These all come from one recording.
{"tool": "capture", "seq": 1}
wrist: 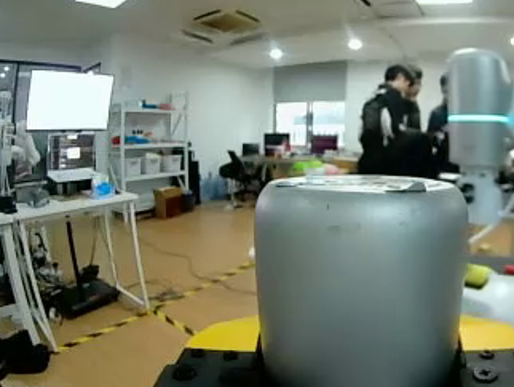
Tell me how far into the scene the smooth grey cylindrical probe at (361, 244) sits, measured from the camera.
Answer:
About 0.06 metres
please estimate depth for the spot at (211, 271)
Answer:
About 2.75 metres
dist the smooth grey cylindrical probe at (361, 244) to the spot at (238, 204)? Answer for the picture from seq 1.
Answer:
About 5.33 metres
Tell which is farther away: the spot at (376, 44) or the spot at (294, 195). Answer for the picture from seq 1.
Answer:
The spot at (376, 44)
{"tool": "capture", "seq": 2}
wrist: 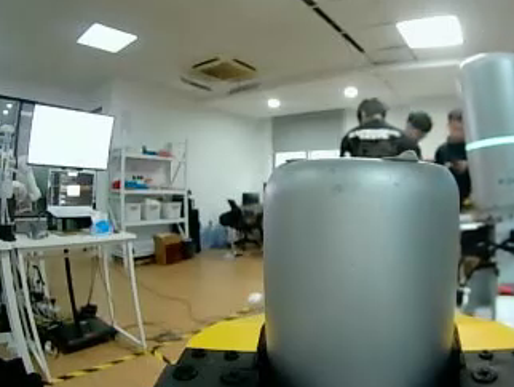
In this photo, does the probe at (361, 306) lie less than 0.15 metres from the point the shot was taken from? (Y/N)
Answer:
Y
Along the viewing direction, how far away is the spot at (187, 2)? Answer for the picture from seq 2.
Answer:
About 2.68 metres
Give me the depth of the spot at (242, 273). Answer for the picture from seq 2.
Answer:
About 4.12 metres
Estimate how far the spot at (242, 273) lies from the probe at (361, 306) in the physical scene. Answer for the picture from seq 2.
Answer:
About 4.17 metres
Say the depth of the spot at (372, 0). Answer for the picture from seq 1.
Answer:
About 3.08 metres
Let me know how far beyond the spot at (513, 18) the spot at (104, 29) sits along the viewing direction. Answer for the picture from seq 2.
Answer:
About 0.90 metres
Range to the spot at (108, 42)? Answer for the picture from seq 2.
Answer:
About 3.34 metres
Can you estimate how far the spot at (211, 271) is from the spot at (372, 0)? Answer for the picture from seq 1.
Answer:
About 3.14 metres
